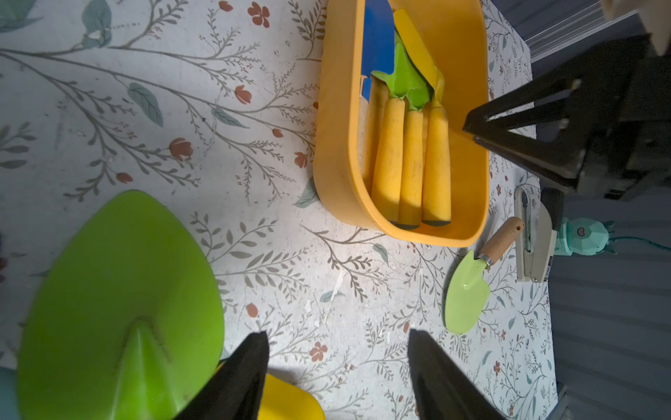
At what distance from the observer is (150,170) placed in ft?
0.419

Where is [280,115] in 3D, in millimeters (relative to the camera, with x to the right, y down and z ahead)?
(-40, -65, 174)

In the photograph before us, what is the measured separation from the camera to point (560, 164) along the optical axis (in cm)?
14.6

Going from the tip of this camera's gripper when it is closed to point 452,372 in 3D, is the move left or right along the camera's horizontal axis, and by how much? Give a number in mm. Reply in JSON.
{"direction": "right", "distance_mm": 35}

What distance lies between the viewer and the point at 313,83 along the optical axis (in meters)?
0.192

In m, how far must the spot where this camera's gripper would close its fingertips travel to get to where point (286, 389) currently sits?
0.083

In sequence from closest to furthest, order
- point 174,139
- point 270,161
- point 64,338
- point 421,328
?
1. point 64,338
2. point 174,139
3. point 270,161
4. point 421,328

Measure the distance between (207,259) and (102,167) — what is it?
66mm

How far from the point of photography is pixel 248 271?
0.153 meters

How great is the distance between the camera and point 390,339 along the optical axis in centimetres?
22.0

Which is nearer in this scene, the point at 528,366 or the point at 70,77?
the point at 70,77

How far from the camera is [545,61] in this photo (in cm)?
55.6

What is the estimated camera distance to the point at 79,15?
116 mm

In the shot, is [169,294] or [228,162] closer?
[169,294]

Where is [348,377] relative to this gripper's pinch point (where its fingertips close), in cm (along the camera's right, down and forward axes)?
(1.2, 7.7, 9.5)

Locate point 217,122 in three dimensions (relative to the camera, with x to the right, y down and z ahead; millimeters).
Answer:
(-74, -52, 148)

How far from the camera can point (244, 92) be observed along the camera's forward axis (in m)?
0.160

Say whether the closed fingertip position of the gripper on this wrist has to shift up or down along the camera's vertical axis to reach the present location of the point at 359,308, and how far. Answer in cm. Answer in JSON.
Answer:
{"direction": "down", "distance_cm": 2.9}

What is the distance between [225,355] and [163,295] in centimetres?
5.5

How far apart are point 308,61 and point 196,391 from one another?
0.213m

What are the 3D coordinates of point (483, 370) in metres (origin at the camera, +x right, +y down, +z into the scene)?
(0.199, 0.201, 0.313)

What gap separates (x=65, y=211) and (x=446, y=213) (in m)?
0.245

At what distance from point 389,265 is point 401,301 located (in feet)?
0.126

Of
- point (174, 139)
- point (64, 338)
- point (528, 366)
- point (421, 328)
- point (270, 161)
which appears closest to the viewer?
point (64, 338)

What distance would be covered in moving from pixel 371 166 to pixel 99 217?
18.3cm

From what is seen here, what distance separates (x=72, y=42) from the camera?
0.114 meters

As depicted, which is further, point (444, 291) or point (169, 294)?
point (444, 291)
